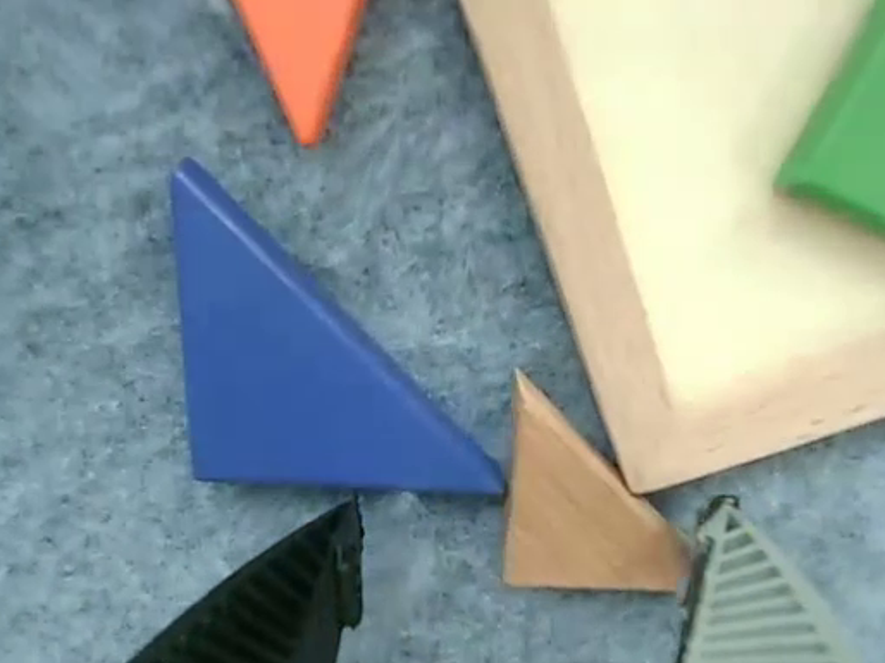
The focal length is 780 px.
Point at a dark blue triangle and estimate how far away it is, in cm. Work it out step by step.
Position in the image: (300, 402)
Edge pixels: (195, 473), (350, 319)
Span in the image = √((350 − 195)² + (473 − 319)²) = 218 px
Real span ≈ 3.4 cm
Distance from the camera = focal length × real span / span in the image = 780 × 3.4 / 218 = 12.2 cm
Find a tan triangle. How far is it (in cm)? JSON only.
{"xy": [582, 532], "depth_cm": 11.7}
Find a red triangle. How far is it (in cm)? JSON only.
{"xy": [303, 37], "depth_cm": 9.8}
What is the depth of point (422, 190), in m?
0.11
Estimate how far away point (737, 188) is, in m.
0.11
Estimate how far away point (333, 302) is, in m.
0.11
